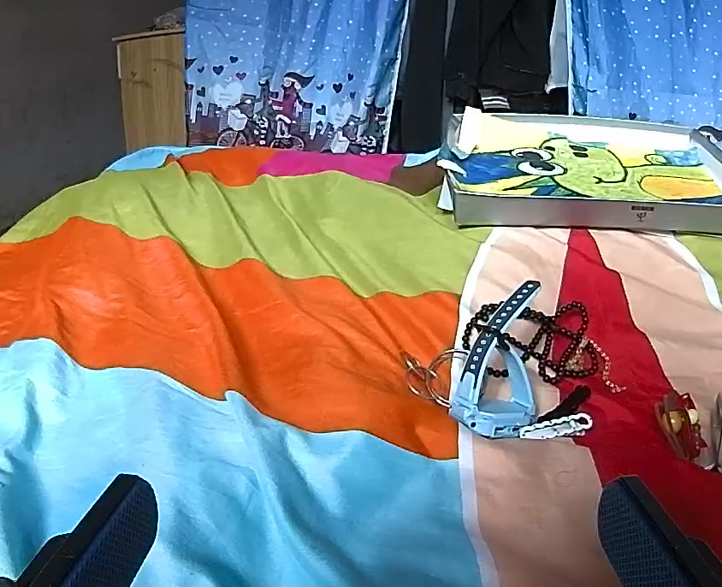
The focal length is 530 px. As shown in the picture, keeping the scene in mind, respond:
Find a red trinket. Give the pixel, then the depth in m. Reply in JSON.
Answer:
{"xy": [683, 424], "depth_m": 0.322}

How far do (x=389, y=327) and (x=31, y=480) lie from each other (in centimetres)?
29.0

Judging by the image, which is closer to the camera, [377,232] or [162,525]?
[162,525]

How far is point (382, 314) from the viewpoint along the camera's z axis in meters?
0.439

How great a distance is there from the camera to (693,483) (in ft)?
0.815

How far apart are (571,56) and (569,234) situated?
2.714 ft

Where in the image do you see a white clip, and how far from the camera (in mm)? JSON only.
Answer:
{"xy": [559, 426], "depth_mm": 330}

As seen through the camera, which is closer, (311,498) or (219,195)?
(311,498)

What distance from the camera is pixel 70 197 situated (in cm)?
56.7

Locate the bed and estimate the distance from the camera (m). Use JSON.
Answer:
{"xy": [233, 523], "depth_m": 0.229}

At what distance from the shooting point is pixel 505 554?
0.222 m

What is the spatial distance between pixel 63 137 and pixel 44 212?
1.899 m

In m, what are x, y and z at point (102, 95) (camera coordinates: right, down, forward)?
(-1.257, -0.981, 2.212)

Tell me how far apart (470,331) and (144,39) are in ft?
5.186

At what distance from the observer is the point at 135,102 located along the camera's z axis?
5.179ft

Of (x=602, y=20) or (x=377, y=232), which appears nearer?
(x=377, y=232)

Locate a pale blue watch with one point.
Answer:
[494,373]

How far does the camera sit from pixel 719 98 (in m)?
0.963

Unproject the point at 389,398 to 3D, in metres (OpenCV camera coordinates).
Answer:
(0.018, 0.064, 0.318)

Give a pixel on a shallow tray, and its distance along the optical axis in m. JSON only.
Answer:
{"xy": [610, 219], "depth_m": 0.450}

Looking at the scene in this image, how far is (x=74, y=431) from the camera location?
11.02 inches

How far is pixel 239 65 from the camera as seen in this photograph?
4.220 feet
